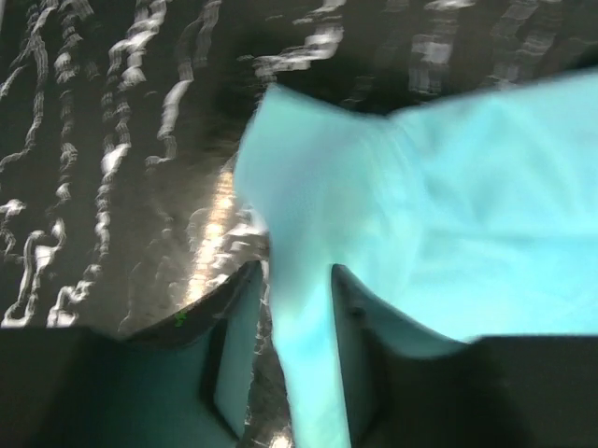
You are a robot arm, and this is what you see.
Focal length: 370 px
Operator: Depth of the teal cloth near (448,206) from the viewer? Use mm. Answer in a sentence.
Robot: The depth of the teal cloth near (448,206) is 293 millimeters.
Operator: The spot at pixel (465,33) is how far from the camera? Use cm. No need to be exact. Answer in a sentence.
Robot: Measured from the camera, the spot at pixel (465,33) is 29 centimeters away.
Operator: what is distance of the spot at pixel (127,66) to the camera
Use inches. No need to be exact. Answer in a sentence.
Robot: The z-distance from the camera to the spot at pixel (127,66) is 11 inches.
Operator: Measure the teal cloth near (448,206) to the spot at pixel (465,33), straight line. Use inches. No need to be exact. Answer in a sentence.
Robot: In the real scene, the teal cloth near (448,206) and the spot at pixel (465,33) are separated by 5 inches, point to point.
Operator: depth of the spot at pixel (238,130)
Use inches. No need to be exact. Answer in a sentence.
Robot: Relative to the camera, the spot at pixel (238,130) sits at a depth of 12 inches.
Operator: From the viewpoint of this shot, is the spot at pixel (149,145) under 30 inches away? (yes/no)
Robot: yes
